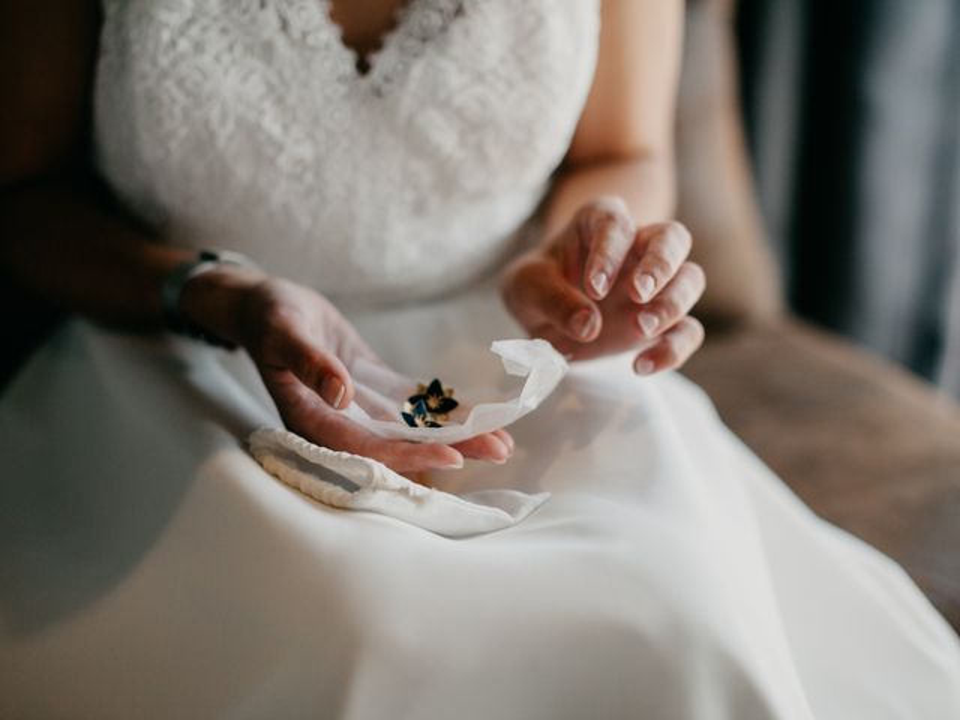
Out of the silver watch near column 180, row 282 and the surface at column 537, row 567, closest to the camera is the surface at column 537, row 567.
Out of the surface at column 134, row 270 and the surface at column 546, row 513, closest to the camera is the surface at column 546, row 513.
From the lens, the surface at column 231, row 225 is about 0.855 meters away.
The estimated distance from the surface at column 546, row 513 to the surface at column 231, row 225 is 0.259 meters.
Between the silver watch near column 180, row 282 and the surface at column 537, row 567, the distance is 0.267 meters.
